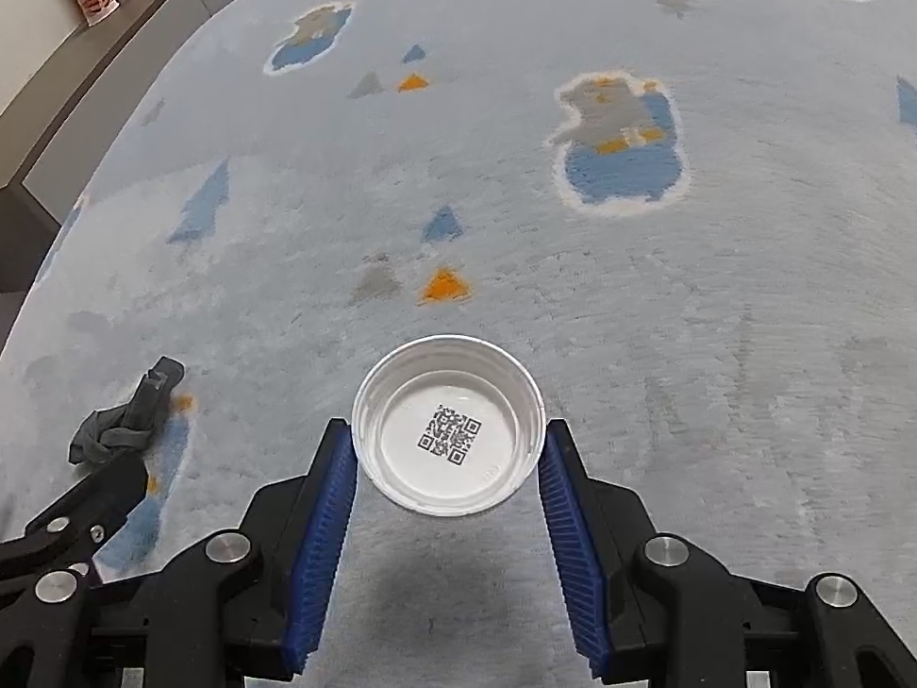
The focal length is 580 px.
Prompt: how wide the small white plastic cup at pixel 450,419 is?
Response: 41 mm

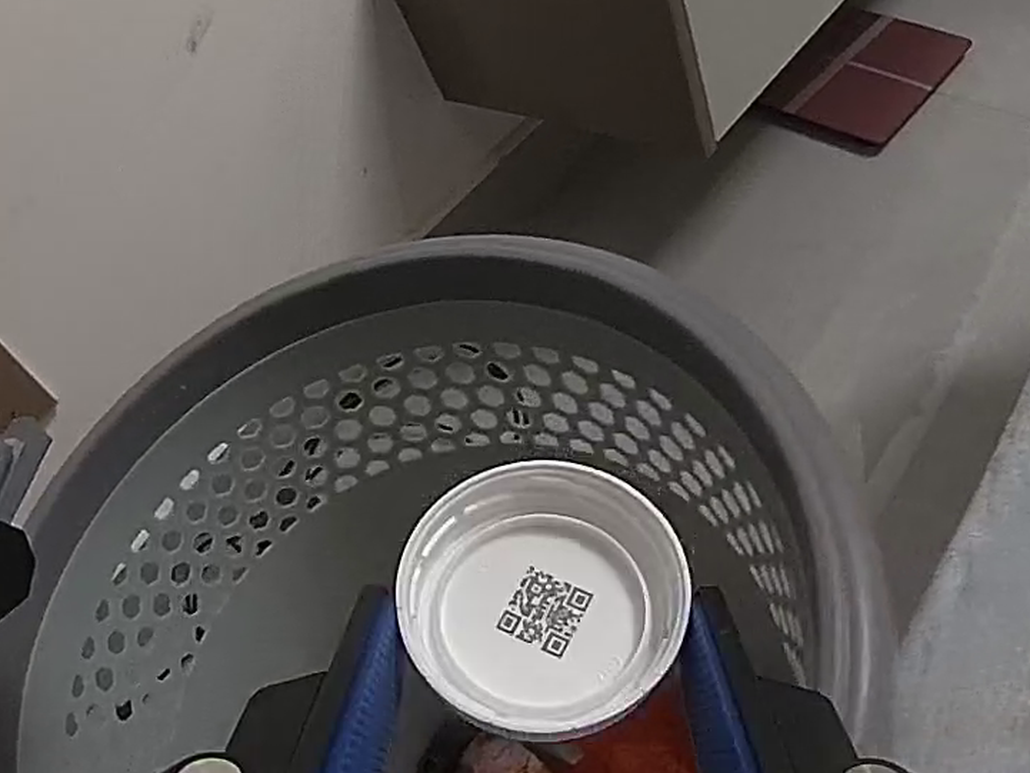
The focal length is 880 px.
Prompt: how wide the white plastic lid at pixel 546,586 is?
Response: 41 mm

